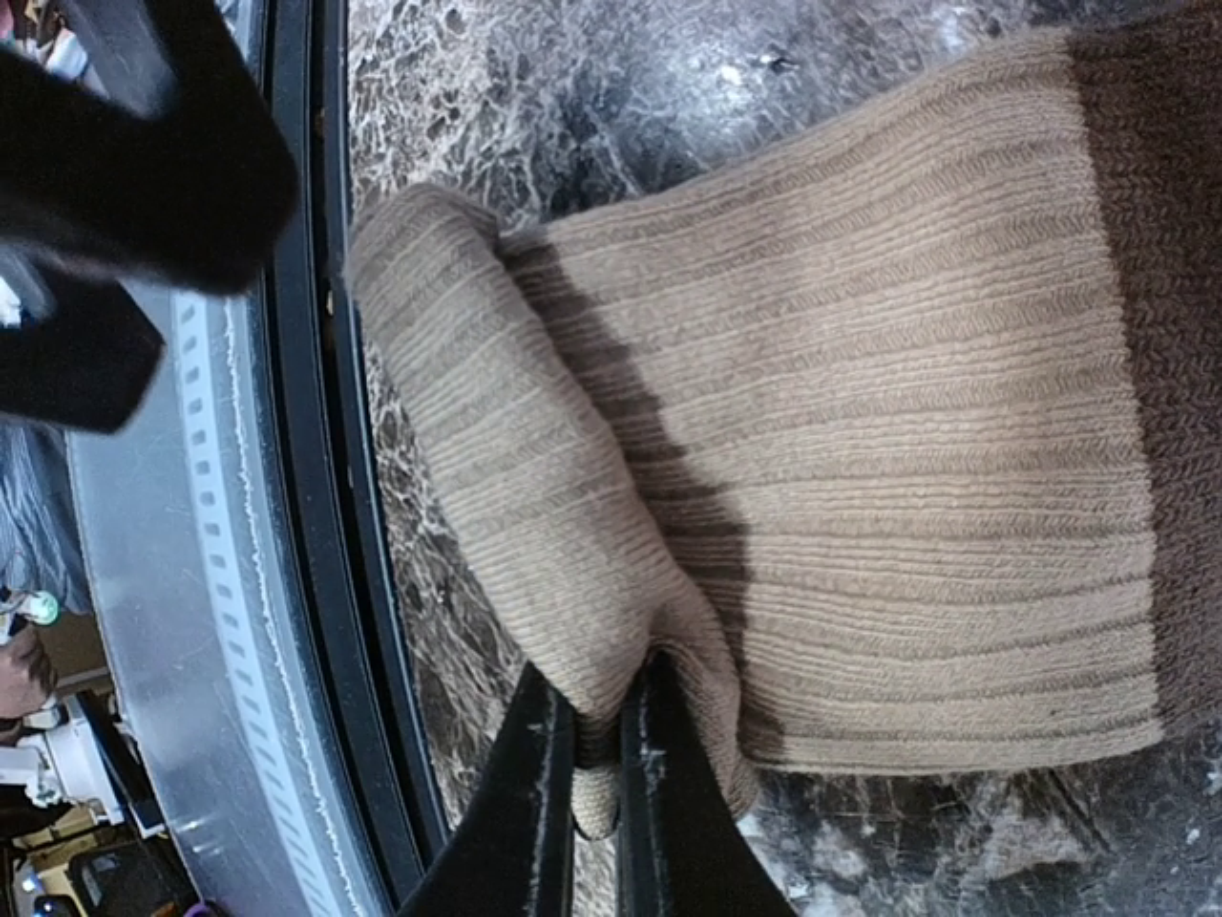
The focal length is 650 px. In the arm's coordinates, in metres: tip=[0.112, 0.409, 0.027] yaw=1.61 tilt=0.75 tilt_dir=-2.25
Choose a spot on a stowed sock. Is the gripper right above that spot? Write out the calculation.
Stowed sock: at (842, 421)
Going straight down, the gripper lands at: (600, 693)
Gap right in the image ≈ 0.025 m
Gap up in the image ≈ 0.036 m
Image right, in the arm's axes = (cos(yaw), sin(yaw)) = (cos(1.61), sin(1.61)) = (-0.039, 0.999)
Image up, in the arm's axes = (-sin(yaw), cos(yaw)) = (-0.999, -0.039)
Move = gap right × image right + gap up × image up = 0.025 × (-0.039, 0.999) + 0.036 × (-0.999, -0.039) = (-0.037, 0.024) m
Target = tip + move = (0.112, 0.409) + (-0.037, 0.024) = (0.075, 0.433) m
Distance to move = √((-0.037)² + 0.024²) = 0.044 m
Lined up (within 0.02 m)? 0.044 ≥ 0.02, so no
